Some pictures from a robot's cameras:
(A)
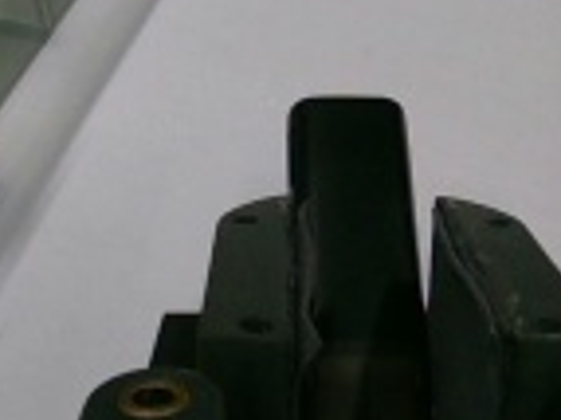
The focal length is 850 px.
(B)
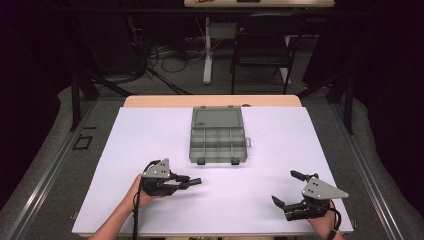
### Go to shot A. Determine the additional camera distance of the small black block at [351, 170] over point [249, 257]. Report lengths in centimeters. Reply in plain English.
Around 2.0 centimetres, I think.

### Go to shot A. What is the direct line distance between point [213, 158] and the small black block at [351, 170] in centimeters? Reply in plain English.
I'd say 8.8 centimetres.

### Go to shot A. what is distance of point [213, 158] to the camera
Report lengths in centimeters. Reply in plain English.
I'd say 19.5 centimetres.

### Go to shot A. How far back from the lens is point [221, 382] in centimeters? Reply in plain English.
7.6 centimetres or so.

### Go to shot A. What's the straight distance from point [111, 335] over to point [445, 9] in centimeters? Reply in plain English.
It's about 12.7 centimetres.

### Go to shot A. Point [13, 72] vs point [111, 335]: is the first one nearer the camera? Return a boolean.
false

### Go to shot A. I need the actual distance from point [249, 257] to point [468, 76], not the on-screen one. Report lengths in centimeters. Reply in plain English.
Best guess: 13.9 centimetres.

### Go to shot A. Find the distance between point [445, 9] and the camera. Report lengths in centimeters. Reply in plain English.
Point [445, 9] sits about 23.0 centimetres away.

